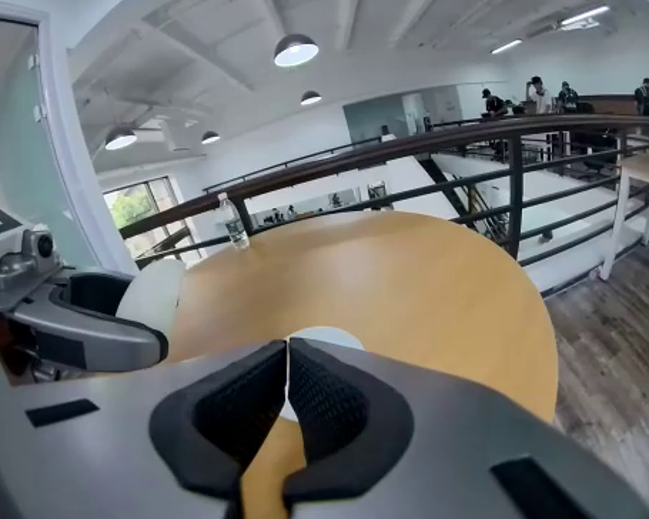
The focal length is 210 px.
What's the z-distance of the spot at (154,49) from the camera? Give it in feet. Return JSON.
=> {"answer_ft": 5.7}
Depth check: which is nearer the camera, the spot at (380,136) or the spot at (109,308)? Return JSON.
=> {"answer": "spot at (109,308)"}
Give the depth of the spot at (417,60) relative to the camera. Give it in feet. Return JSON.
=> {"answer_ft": 14.6}
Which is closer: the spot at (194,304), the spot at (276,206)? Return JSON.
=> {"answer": "spot at (194,304)"}
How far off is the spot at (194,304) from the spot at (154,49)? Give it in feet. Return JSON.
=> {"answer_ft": 13.9}
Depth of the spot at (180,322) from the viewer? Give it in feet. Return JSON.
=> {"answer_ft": 1.5}
